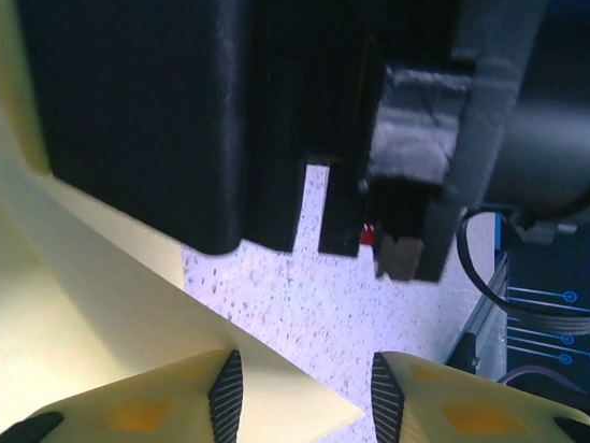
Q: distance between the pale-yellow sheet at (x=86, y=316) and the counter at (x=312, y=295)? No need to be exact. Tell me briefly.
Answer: My estimate is 12cm.
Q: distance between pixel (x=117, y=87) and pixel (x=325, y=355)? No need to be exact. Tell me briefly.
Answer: My estimate is 20cm.
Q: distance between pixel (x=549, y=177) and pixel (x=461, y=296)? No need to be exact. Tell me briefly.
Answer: My estimate is 42cm.
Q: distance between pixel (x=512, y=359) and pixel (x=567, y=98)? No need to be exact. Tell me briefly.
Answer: My estimate is 71cm.
